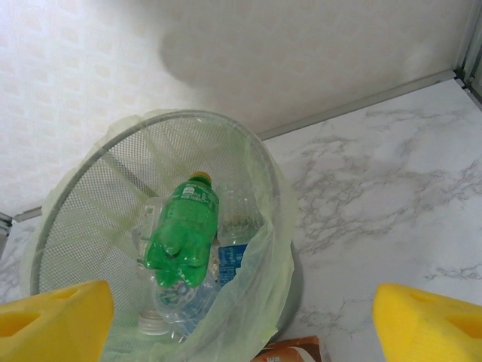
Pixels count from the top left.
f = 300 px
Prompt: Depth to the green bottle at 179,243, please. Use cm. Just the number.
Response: 25.2

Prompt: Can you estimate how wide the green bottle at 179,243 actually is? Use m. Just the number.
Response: 0.054

